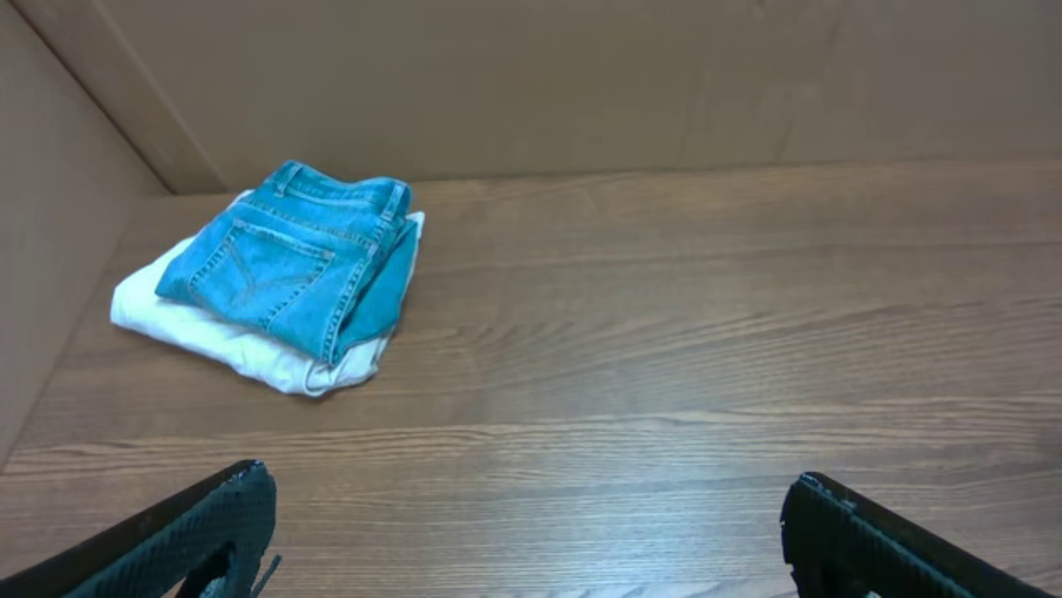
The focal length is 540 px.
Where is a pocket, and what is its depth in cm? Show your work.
Location: (263, 266)
Edge pixels: (224, 317), (287, 236)
Size in pixels = √((287 − 224)² + (317 − 236)²) = 103 px
True size ≈ 11.5 cm
Distance = focal length × true size ÷ size in pixels = 540 × 11.5 ÷ 103 = 60.3 cm
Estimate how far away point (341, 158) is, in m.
0.75
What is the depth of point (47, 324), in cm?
61.4
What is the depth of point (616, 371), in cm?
60.4
